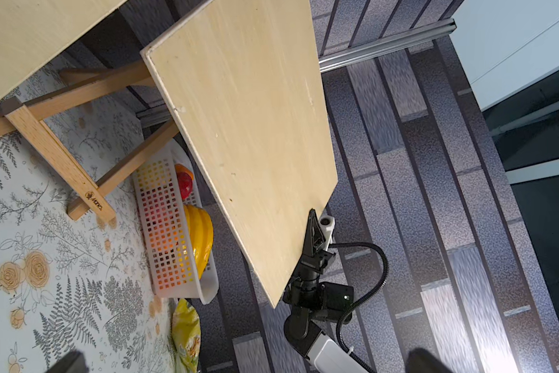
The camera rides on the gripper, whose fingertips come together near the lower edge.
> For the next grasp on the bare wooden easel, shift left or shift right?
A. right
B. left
B
